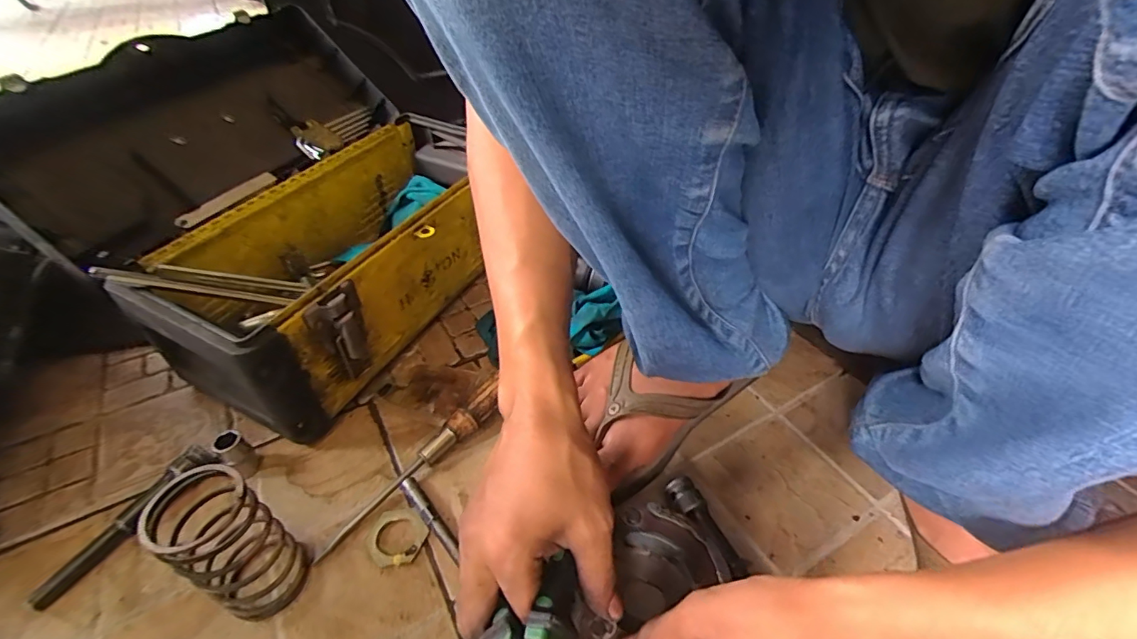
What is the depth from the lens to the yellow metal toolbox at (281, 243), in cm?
51.9
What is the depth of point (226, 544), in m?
0.284
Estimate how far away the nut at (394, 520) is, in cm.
36.4
